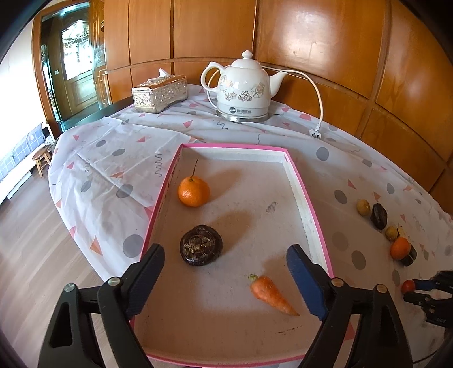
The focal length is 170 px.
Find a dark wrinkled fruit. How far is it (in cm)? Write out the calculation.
Location: (200, 245)
Endpoints: (190, 230), (211, 262)
Apparent size = sqrt((211 - 190)**2 + (262 - 230)**2) = 38 px
Actual size ~ 3.9 cm
Depth = focal length * actual size / apparent size = 170 * 3.9 / 38 = 17.4 cm
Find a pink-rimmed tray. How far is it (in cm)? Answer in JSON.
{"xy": [202, 316], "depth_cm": 13.8}
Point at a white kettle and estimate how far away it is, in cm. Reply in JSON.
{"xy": [244, 90], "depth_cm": 36.7}
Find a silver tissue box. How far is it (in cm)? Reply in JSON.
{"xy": [155, 95], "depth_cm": 43.8}
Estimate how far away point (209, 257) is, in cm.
16.4
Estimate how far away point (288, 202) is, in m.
0.242
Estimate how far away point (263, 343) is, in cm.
11.9
